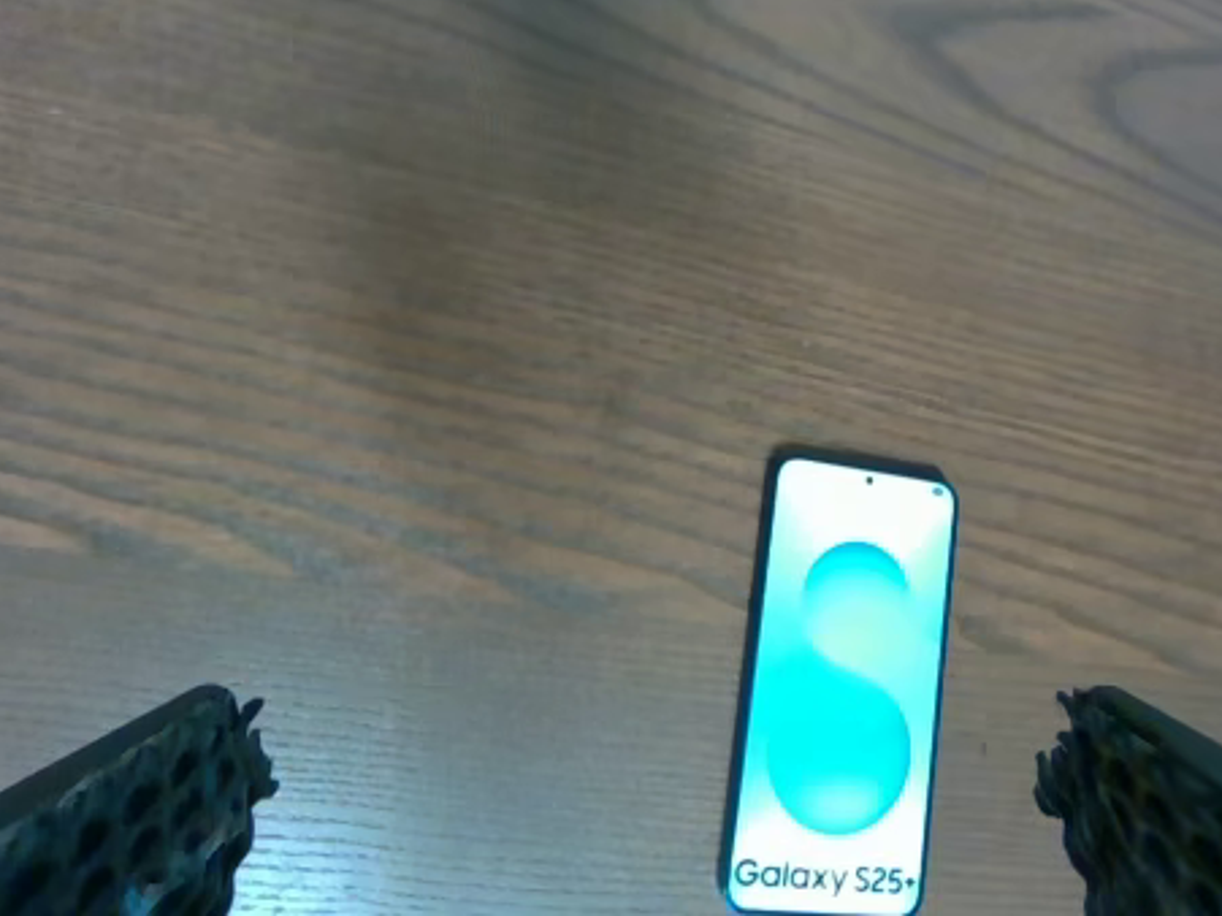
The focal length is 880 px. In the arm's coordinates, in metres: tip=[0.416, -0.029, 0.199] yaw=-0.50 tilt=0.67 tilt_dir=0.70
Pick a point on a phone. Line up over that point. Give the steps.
Phone: pixel (830, 806)
Going straight down, the gripper lands at: (472, 626)
Gap right in the picture: about 0.124 m
Gap up in the picture: about -0.061 m
Picture right, in the arm's axes = (cos(yaw), sin(yaw)) = (cos(-0.50), sin(-0.50)) = (0.878, -0.479)
Picture up, in the arm's axes = (-sin(yaw), cos(yaw)) = (0.479, 0.878)
Move = gap right * picture right + gap up * picture up = 0.124 * (0.878, -0.479) + (-0.061) * (0.479, 0.878) = (0.080, -0.113) m
Target = tip + move = (0.416, -0.029) + (0.080, -0.113) = (0.496, -0.142) m
Length of the move = sqrt(0.080^2 + (-0.113)^2) = 0.138 m
Lined up to begin with (within 0.02 m)? 0.138 >= 0.02, so no
